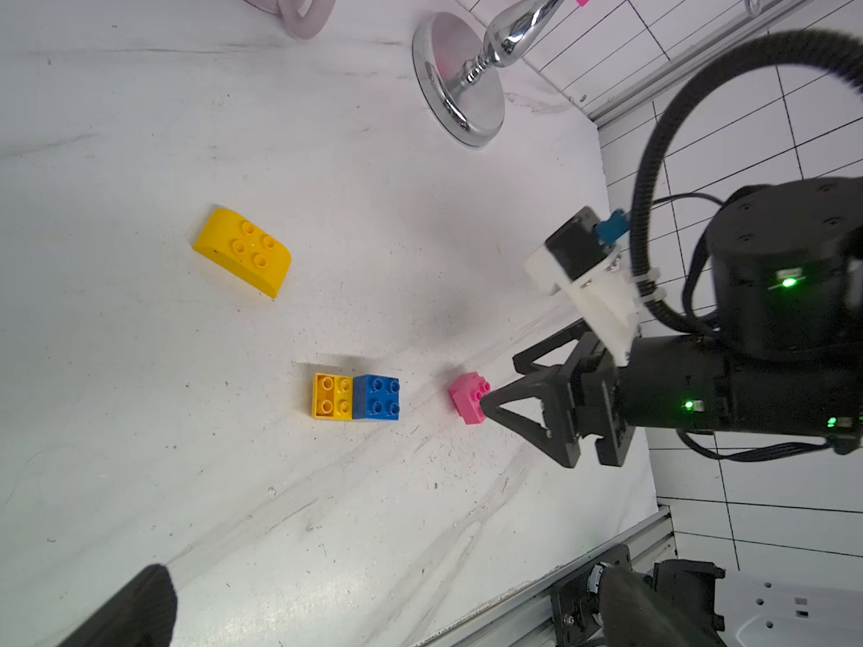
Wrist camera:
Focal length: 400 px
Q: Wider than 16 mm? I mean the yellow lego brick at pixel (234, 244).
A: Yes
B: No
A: A
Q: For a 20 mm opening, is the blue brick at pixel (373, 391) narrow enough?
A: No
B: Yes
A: A
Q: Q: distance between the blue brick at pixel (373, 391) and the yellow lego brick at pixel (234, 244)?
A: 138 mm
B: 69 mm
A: A
